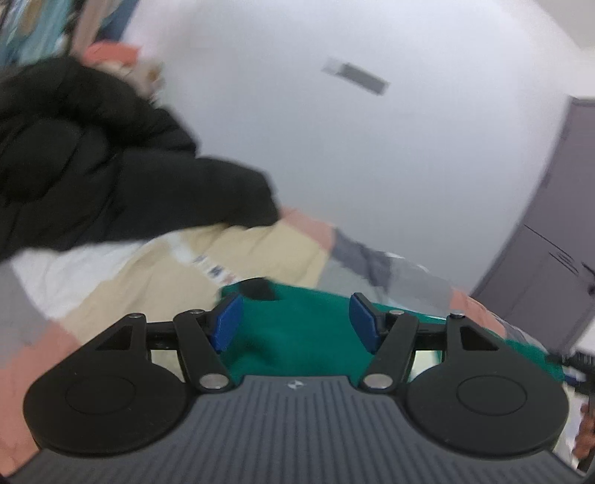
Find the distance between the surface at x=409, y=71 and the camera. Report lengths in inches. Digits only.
47.8
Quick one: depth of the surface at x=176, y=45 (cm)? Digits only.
132.8
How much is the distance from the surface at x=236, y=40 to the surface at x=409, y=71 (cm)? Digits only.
99.3
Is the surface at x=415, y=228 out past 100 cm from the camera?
yes
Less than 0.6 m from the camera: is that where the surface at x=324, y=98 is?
no
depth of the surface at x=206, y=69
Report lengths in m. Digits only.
1.369
